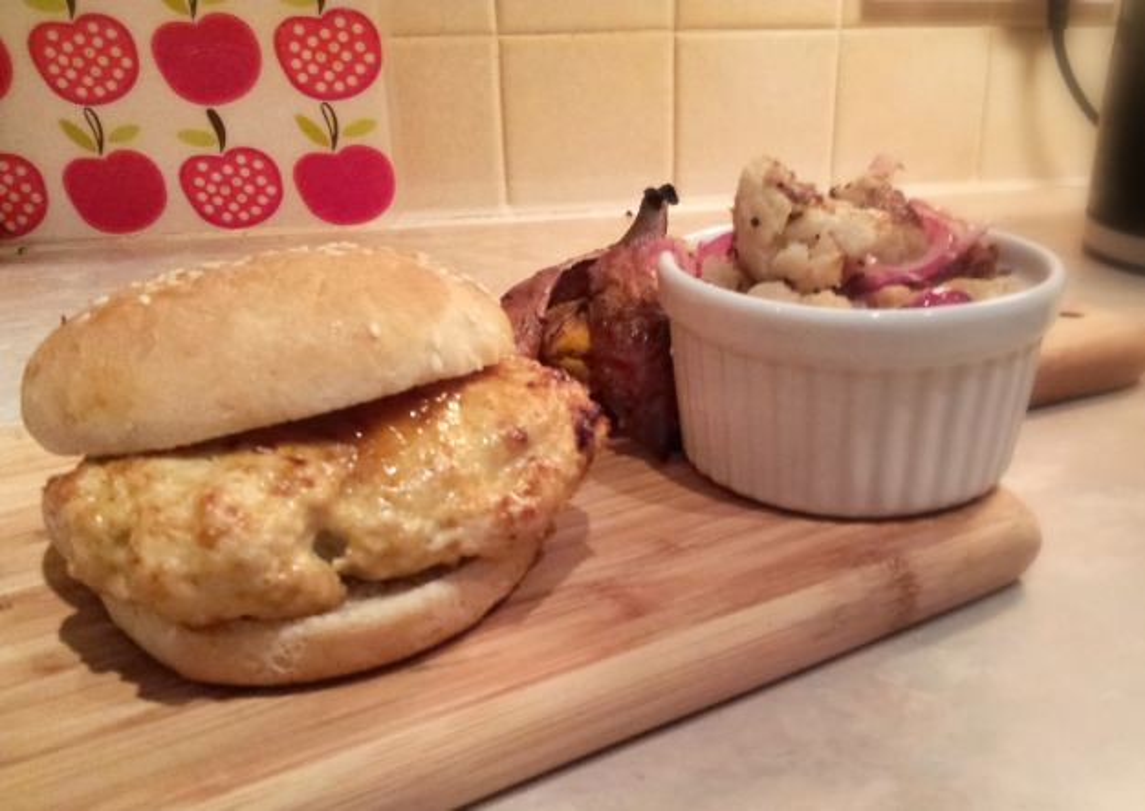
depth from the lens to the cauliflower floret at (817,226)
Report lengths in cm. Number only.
36
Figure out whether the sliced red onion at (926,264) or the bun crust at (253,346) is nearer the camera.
bun crust
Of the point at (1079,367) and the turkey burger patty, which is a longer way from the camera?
point at (1079,367)
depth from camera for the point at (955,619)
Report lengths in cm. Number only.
35
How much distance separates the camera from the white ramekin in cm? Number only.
36
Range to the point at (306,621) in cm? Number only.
31
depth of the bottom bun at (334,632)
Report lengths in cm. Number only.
31
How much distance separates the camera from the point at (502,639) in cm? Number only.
33
